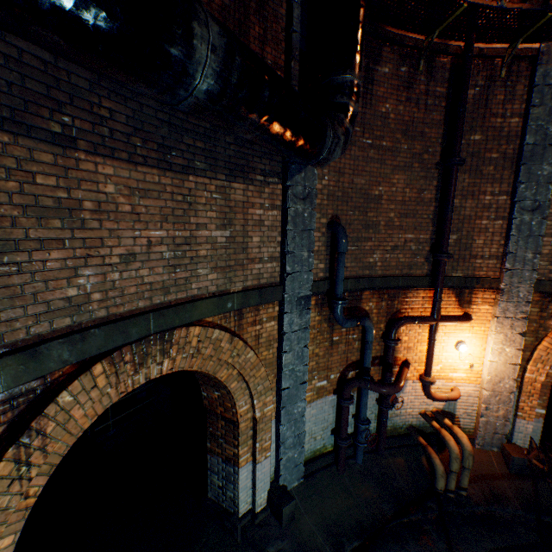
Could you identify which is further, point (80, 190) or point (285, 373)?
point (285, 373)

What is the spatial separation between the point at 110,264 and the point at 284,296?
289 cm

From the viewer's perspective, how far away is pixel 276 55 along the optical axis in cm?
442

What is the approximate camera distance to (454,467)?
20.0ft

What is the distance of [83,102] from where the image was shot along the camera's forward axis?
8.42 feet

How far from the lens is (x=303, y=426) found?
19.3 ft

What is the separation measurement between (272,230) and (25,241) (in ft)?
10.9

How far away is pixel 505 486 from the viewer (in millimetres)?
6453

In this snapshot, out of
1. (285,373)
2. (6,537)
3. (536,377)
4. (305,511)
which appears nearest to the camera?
(6,537)

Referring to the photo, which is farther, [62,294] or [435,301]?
[435,301]

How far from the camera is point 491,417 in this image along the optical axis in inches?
276

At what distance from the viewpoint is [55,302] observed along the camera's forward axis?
8.27ft

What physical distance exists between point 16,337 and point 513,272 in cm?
869

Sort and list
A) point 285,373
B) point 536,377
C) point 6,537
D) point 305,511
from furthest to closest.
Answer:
1. point 536,377
2. point 305,511
3. point 285,373
4. point 6,537

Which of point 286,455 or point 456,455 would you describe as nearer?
point 286,455

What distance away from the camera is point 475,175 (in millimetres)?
6285

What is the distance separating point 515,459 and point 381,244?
242 inches

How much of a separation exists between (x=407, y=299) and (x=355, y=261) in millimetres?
1765

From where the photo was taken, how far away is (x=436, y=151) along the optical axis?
6.14 m

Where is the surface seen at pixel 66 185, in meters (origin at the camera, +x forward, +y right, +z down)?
(2.52, -1.91, -0.82)

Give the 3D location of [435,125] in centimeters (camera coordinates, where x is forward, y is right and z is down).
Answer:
(604, 350, -329)

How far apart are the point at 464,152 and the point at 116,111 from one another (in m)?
6.85

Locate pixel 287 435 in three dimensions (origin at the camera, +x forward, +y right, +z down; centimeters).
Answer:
(564, 24, 327)
